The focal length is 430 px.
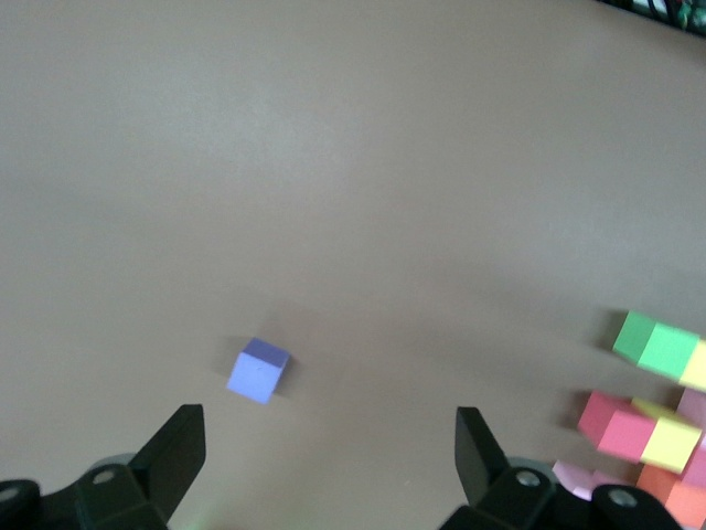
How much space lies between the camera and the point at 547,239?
59.7 centimetres

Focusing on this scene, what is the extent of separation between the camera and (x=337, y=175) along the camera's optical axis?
598 millimetres

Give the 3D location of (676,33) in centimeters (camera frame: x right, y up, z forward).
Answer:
(41.3, 30.4, 54.8)

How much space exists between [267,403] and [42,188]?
0.461 m

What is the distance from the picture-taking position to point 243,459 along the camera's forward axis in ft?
2.221

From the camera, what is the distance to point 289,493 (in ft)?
2.236

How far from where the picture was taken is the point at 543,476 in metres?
0.105

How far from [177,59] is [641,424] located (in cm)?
79.7

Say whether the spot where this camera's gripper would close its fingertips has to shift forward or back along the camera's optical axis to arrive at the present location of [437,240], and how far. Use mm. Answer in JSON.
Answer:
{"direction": "forward", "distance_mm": 440}

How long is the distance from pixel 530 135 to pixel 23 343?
81.9 centimetres

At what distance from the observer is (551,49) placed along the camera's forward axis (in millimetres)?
558

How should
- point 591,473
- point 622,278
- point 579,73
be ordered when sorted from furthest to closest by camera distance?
point 591,473 → point 622,278 → point 579,73

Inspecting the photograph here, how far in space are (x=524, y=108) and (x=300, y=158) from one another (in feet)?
1.021

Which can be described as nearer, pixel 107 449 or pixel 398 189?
pixel 398 189

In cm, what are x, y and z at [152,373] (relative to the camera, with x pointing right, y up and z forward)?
(-31.7, -16.2, 66.2)

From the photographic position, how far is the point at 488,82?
1.867ft

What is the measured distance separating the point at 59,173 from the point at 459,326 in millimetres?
625

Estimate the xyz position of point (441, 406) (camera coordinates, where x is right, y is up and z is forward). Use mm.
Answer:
(129, -207, 643)

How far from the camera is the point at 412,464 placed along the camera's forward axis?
661mm

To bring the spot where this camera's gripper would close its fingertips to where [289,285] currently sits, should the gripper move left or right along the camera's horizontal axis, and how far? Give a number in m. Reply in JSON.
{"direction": "left", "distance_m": 0.087}

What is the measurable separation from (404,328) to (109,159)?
491 millimetres

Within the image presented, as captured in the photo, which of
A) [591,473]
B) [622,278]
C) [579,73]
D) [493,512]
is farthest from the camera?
[591,473]

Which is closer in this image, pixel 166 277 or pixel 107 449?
pixel 166 277

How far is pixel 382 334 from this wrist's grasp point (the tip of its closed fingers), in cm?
47.0

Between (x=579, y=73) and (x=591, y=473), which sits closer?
(x=579, y=73)

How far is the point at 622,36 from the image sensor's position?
21.72 inches

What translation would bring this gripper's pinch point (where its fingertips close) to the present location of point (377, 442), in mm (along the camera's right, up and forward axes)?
(43, -204, 494)
